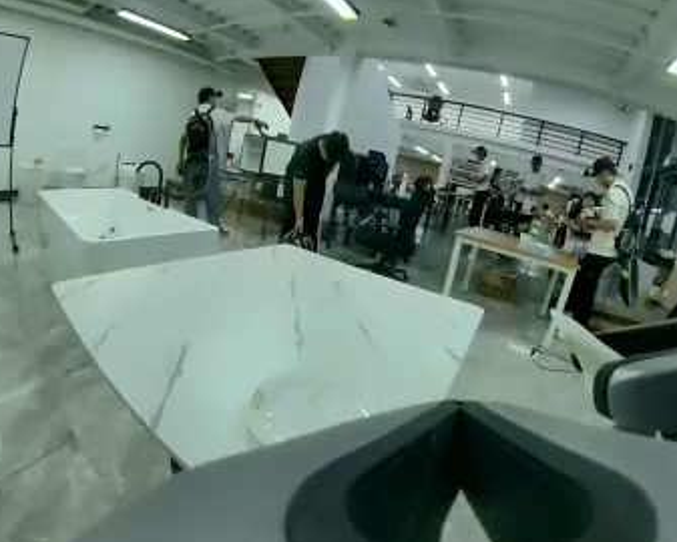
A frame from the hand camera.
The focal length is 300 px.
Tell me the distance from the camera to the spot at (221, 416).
Its depth is about 0.36 meters.
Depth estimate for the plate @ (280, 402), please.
The plate @ (280, 402) sits about 0.39 meters away.
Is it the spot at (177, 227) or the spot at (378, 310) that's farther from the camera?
The spot at (177, 227) is farther.
